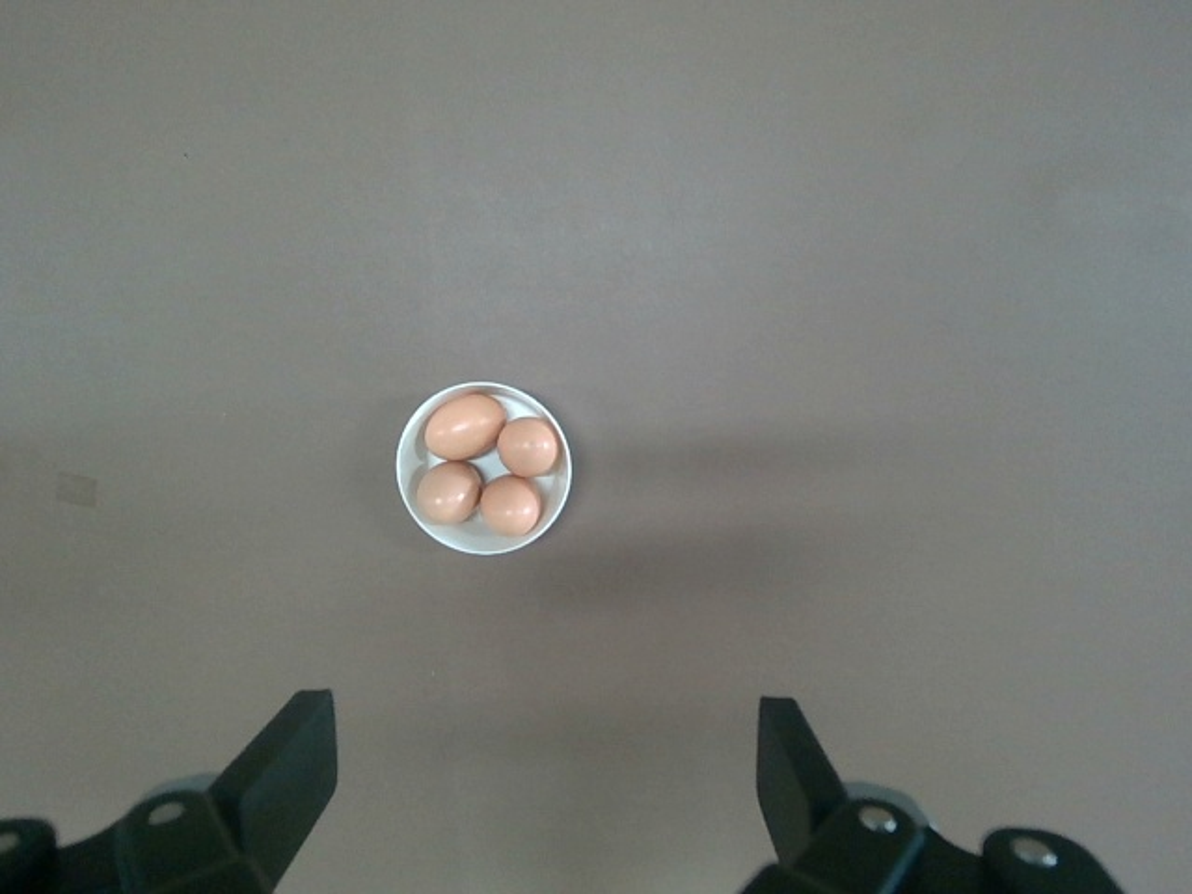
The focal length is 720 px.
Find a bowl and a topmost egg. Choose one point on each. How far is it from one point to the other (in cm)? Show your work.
Bowl: pixel (474, 539), depth ≈ 50.3 cm
Topmost egg: pixel (466, 427), depth ≈ 49.2 cm
Difference in the image plane ≈ 7.8 cm
Depth difference = 50.3 - 49.2 = 1.1 cm
Distance = sqrt(difference in the image plane^2 + depth difference^2) = sqrt(7.8^2 + 1.1^2) = 7.9 cm
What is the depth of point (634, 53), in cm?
49.3
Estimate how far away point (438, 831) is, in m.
0.580
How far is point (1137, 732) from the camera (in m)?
0.564
